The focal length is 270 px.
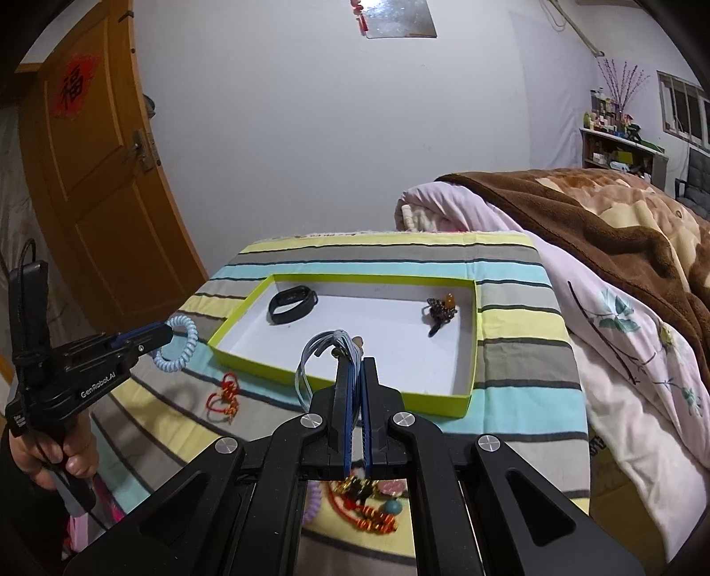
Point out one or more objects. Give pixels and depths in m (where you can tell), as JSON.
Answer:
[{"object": "grey-blue cord necklace", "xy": [317, 349]}, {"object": "red knotted cord", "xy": [223, 397]}, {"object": "dark beaded hair clip", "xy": [439, 313], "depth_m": 0.274}, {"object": "purple coil", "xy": [312, 505], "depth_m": 0.153}, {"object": "wooden door", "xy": [88, 177]}, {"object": "shallow green-rimmed box", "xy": [399, 345], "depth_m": 0.272}]

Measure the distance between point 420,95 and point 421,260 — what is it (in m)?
1.23

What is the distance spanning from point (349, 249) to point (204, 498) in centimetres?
44.4

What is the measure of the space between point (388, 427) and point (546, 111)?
215.8 cm

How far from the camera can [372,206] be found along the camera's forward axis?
1.40m

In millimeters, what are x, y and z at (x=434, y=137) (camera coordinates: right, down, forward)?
(433, -855, 1232)

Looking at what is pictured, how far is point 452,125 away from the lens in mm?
1201

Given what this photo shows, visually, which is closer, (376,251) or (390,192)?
(376,251)

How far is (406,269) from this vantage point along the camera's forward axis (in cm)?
38.5

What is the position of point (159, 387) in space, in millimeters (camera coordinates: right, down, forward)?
(-258, 120, 282)

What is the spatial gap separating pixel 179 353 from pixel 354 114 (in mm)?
1270

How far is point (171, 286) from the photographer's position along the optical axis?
3.502 feet

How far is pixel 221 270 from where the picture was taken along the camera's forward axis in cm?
52.3

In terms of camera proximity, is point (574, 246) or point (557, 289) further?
point (574, 246)

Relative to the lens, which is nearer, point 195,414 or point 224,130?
point 195,414

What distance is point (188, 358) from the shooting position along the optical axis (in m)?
0.20

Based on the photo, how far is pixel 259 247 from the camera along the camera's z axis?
0.57m

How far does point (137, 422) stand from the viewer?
235mm
